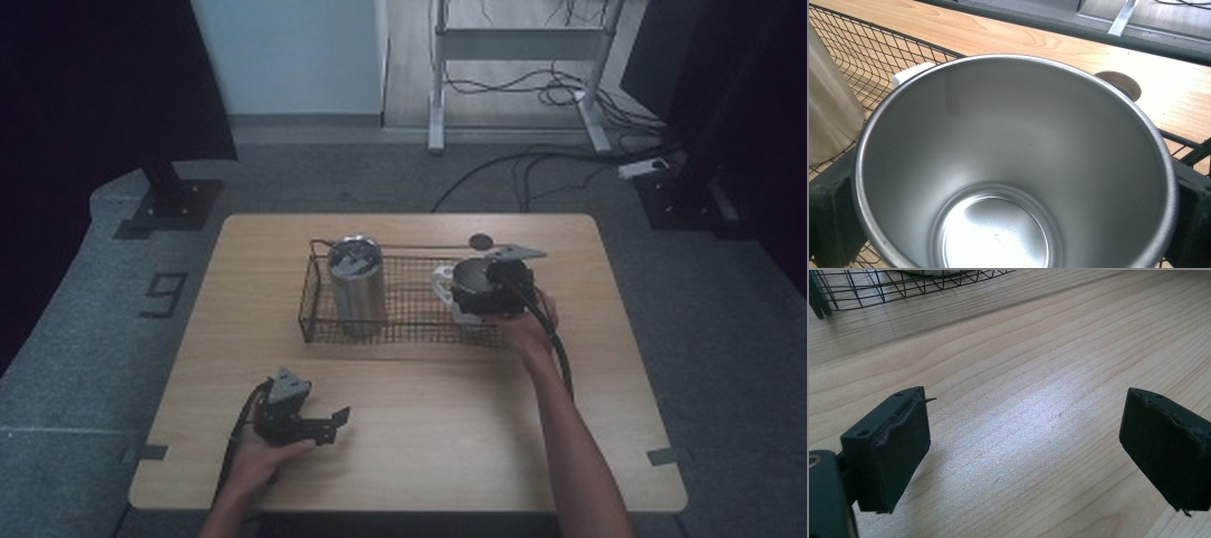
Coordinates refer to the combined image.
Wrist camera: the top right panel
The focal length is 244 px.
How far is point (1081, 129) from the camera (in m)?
0.090
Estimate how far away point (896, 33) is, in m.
0.195
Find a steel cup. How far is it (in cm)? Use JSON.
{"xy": [1009, 138], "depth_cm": 10.4}
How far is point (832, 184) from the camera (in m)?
0.061
